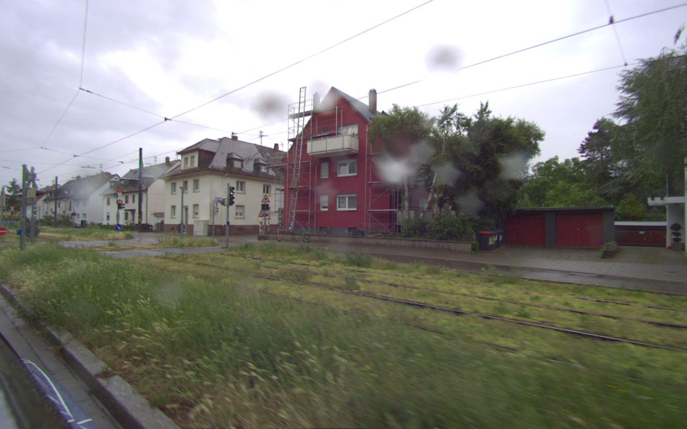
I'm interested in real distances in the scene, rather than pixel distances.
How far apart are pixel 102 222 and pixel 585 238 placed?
75.8 metres

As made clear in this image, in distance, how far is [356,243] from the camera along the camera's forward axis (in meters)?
24.3

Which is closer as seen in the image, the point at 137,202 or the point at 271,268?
the point at 271,268

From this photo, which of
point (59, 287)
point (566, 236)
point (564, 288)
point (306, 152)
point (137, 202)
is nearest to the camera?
point (59, 287)

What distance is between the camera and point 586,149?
4732 cm

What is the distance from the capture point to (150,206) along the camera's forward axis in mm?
55935

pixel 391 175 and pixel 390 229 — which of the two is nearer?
pixel 391 175

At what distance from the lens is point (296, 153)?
3001cm

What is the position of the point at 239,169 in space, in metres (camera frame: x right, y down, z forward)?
(-11.49, -5.00, 41.69)

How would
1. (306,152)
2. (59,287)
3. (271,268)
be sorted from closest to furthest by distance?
(59,287), (271,268), (306,152)

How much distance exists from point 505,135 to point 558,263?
8.51 m

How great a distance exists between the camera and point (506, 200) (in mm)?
21444

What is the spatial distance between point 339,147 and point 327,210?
17.4 ft

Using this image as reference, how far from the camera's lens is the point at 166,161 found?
198ft

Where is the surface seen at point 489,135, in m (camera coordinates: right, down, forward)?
(9.15, -4.57, 21.60)

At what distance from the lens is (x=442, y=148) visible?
20.2m

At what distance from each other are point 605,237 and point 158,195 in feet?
188

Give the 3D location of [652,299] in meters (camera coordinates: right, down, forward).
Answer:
(6.40, 1.71, 7.27)

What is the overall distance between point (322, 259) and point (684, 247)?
20.8 meters

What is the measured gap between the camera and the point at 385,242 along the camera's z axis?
22.7 m

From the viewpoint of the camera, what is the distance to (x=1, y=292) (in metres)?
7.18

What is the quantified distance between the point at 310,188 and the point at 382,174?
6.25 meters

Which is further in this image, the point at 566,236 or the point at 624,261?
the point at 566,236
